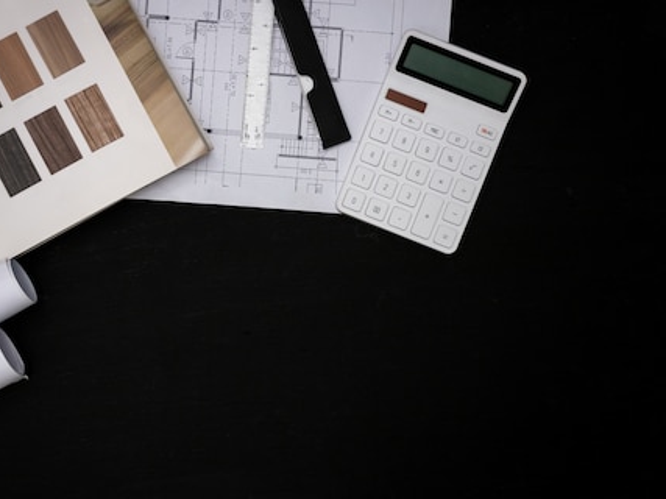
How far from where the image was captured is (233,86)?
687 mm

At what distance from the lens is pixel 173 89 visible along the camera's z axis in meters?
0.66

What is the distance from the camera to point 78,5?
659 mm

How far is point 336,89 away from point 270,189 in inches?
4.3

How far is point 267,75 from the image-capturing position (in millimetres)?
685

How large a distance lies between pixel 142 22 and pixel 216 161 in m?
0.15

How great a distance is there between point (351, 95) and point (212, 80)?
5.0 inches

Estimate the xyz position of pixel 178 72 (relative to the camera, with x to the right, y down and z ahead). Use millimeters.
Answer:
(-141, -162, 689)

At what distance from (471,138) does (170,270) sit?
0.30 metres

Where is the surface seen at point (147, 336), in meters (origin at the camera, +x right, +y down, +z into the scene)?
(-0.17, 0.08, 0.68)

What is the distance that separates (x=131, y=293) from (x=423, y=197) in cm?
28

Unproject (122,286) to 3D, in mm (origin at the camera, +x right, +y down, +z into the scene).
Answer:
(-189, 33, 677)

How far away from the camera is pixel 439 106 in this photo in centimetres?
68

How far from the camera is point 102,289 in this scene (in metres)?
0.68

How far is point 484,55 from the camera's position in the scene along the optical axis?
68 centimetres

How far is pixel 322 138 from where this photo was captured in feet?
2.22

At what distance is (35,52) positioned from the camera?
2.17 ft
